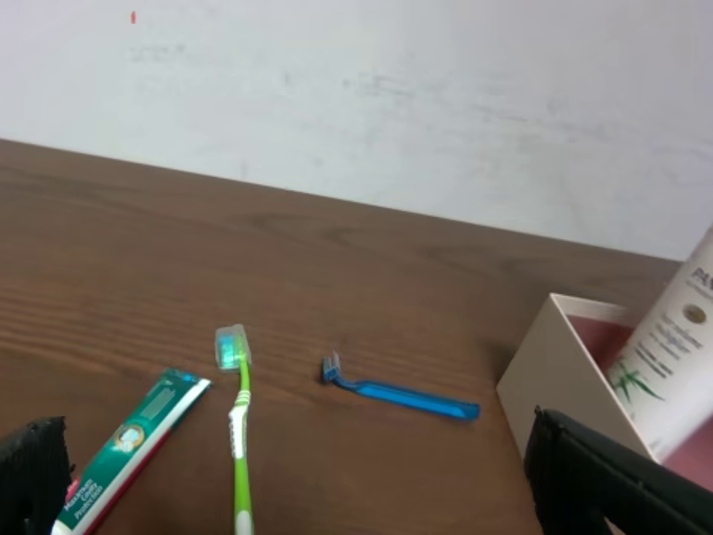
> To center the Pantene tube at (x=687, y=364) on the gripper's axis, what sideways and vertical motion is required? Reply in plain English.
In the gripper's own frame, pointing the fingers straight at the Pantene tube at (x=687, y=364) calls for a shift of 8 inches right and 3 inches down.
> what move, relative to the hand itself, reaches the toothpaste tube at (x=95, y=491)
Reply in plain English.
It's 4 inches left, 5 inches down and 3 inches forward.
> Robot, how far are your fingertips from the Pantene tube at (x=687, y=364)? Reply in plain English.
roughly 9 inches
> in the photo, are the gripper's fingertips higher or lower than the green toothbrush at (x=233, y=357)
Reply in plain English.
In the photo, the gripper's fingertips appear lower than the green toothbrush at (x=233, y=357).
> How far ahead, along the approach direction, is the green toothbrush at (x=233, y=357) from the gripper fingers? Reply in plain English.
Something like 8 inches.
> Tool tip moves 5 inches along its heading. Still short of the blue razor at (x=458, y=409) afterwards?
Yes.
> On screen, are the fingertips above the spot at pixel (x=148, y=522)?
Yes.
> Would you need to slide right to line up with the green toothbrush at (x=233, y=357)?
No.
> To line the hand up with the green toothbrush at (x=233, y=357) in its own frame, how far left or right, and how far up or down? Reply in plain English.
The in-plane displacement from the gripper axis to the green toothbrush at (x=233, y=357) amounts to 1 inch left and 5 inches down.
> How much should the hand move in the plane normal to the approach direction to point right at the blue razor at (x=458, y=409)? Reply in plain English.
To center the blue razor at (x=458, y=409) on the tool axis, the gripper moves 5 inches right and 6 inches down.
